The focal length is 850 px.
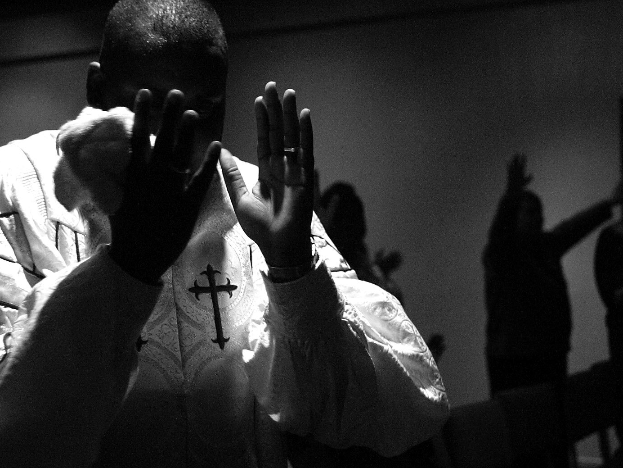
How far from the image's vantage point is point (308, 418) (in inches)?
37.6

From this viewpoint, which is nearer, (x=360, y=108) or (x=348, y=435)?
(x=348, y=435)

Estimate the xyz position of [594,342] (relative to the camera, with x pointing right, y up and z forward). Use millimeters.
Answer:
(954, -365, 2892)

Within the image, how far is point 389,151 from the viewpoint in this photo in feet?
8.06

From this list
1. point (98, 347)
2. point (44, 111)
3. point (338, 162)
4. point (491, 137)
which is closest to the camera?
point (98, 347)

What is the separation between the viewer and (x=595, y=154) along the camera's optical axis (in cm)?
321

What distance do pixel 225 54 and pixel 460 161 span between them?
1857 millimetres

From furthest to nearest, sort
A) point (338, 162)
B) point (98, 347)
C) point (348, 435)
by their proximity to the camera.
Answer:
point (338, 162), point (348, 435), point (98, 347)

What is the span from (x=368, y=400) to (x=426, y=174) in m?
1.77

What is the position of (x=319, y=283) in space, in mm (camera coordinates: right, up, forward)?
(8, -52, 887)

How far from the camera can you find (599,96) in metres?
3.18

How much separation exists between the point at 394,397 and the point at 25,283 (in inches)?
16.6

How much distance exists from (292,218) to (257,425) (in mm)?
280

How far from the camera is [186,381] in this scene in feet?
3.18

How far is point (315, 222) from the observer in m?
1.15

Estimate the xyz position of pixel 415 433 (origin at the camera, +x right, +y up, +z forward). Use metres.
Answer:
(0.12, -0.23, 0.98)

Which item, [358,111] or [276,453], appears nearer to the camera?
[276,453]

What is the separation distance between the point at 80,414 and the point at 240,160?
0.54 m

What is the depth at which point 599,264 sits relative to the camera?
2785mm

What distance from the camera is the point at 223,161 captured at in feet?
3.04

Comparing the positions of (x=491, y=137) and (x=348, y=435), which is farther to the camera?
(x=491, y=137)

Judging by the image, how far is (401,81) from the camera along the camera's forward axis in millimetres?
2470

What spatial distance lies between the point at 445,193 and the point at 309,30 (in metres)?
0.88
